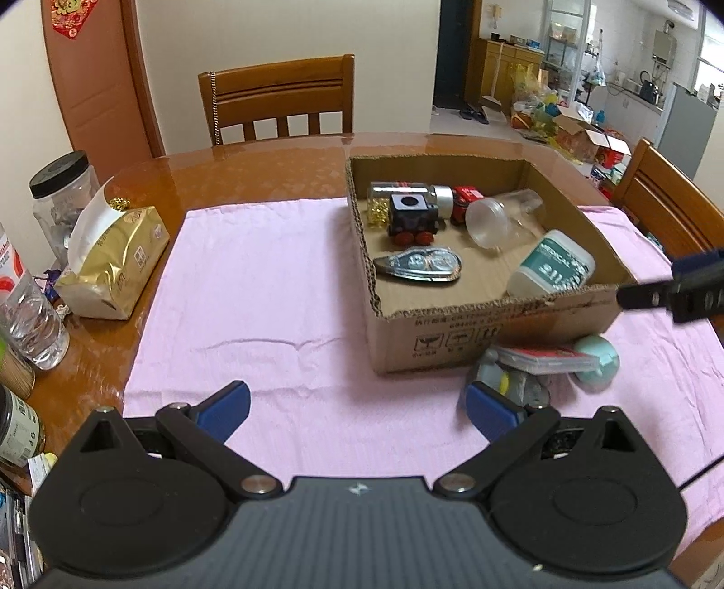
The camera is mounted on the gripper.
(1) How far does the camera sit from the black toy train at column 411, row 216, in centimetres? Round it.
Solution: 32
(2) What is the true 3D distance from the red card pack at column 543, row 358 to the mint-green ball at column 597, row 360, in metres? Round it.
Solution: 0.07
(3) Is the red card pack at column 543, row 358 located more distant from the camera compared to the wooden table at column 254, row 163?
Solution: no
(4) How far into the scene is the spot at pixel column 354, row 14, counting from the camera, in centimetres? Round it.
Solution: 136
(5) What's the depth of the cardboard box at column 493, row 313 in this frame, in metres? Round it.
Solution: 0.22
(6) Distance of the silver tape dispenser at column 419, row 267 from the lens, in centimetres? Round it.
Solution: 30
